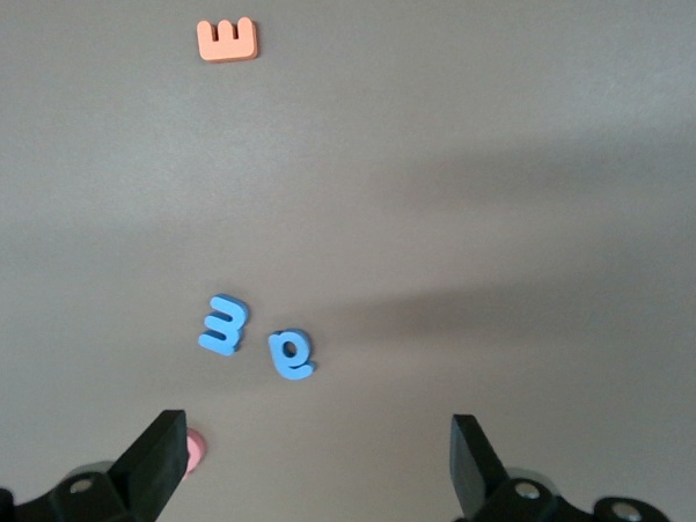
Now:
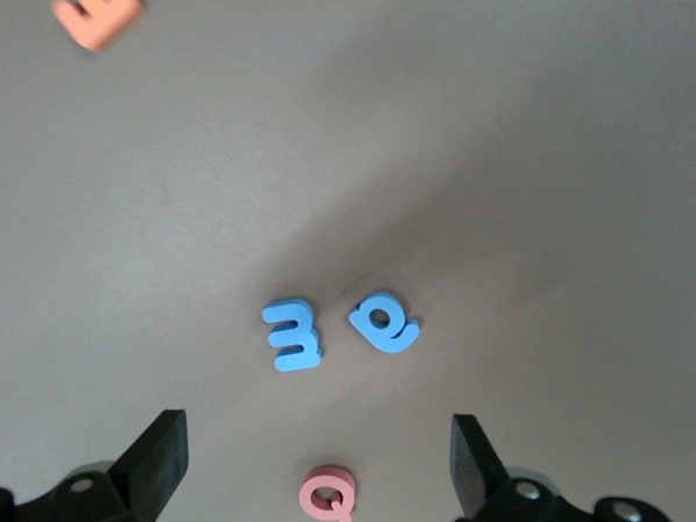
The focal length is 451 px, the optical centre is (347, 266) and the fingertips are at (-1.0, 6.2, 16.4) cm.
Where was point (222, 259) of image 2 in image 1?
[207, 245]
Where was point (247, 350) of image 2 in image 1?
[185, 317]
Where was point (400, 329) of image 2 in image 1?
[299, 364]
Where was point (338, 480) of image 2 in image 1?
[193, 444]
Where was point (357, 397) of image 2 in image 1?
[242, 393]
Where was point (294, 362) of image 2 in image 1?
[213, 344]
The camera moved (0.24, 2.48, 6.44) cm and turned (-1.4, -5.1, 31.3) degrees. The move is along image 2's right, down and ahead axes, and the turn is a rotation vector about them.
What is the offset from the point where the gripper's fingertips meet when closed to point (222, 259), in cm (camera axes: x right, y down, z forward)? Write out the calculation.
In image 1: (207, 245)
Lens distortion: small
With the camera's turn undone = (207, 245) rotated by (1.4, 5.1, -31.3) degrees = (254, 299)
Parallax in y = 299 - 259 = 40 px
Pixels from centre = 299 - 266 = 33 px
Depth = (focal length * move down - pixels from centre * move ahead) / parallax = (451 * 2.48 - 33 * 6.44) / 40 = (1118.48 - 212.52) / 40 = 905.96 / 40 = 22.6 cm
Right of the camera = (x - centre x) * depth / focal length = (222 - 347) * 22.6 / 451 = -6.3 cm
Down from the camera = (y - centre y) * depth / focal length = (259 - 266) * 22.6 / 451 = -0.4 cm
Offset = (right, down, depth) - fingertips = (-6.3, -0.4, 22.6) - (-1.0, 6.2, 16.4) = (-5.3, -6.6, 6.2) cm
Is that point where the fingertips would close? no
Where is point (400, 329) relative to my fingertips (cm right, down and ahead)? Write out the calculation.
In image 1: (299, 364)
Lens distortion: small
With the camera's turn undone = (299, 364) rotated by (1.4, 5.1, -31.3) degrees = (392, 353)
Parallax in y = 353 - 329 = 24 px
Pixels from centre = 353 - 266 = 87 px
Depth = (focal length * move down - pixels from centre * move ahead) / parallax = (451 * 2.48 - 87 * 6.44) / 24 = (1118.48 - 560.28) / 24 = 558.2 / 24 = 23.3 cm
Right of the camera = (x - centre x) * depth / focal length = (400 - 347) * 23.3 / 451 = 2.7 cm
Down from the camera = (y - centre y) * depth / focal length = (329 - 266) * 23.3 / 451 = 3.3 cm
Offset = (right, down, depth) - fingertips = (2.7, 3.3, 23.3) - (-1.0, 6.2, 16.4) = (3.7, -2.9, 6.9) cm
Is that point where the fingertips would close? no
